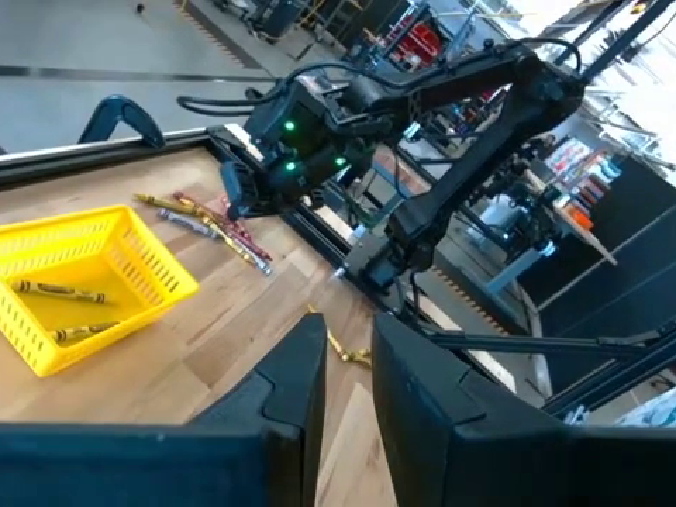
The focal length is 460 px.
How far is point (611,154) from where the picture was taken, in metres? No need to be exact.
4.45m.

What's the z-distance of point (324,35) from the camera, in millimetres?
5605mm.

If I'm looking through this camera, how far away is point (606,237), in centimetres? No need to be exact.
423cm.

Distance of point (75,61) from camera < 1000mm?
No.

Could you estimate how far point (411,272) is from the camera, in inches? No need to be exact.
30in.

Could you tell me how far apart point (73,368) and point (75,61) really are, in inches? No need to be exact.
109in.

